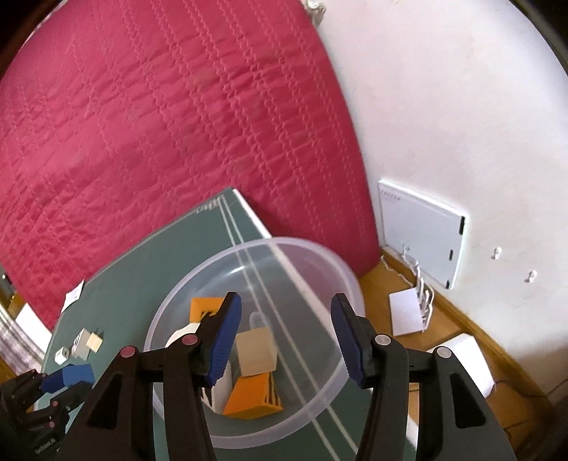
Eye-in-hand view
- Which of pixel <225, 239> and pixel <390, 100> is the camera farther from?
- pixel <390, 100>
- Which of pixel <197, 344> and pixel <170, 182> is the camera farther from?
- pixel <170, 182>
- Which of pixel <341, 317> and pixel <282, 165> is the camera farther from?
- pixel <282, 165>
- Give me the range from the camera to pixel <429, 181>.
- 56.0 centimetres
